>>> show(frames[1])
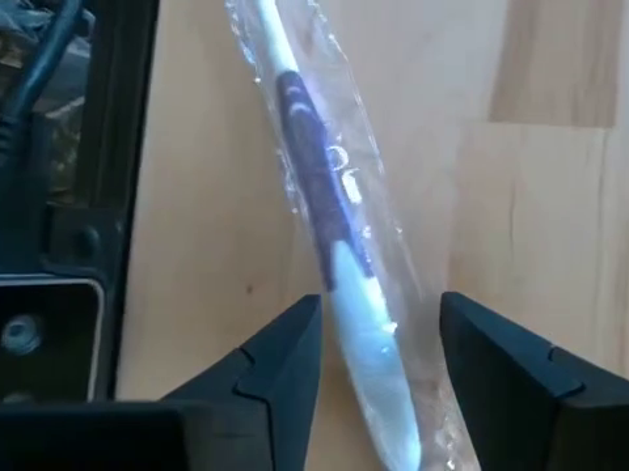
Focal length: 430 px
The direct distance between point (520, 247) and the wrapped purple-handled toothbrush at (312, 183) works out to 5.6 centimeters.
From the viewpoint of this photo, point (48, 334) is 10.5 centimeters away.
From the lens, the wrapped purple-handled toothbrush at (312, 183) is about 11.0 centimeters away.
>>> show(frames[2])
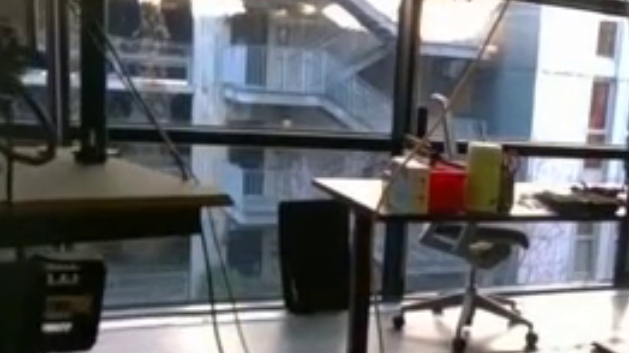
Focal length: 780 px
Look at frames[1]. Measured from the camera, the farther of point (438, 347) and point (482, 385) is point (438, 347).
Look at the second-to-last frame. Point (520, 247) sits 10.4 centimeters from the camera.
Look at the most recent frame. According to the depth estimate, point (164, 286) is 362.0 centimeters from the camera.
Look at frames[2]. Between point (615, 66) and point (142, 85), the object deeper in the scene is point (615, 66).
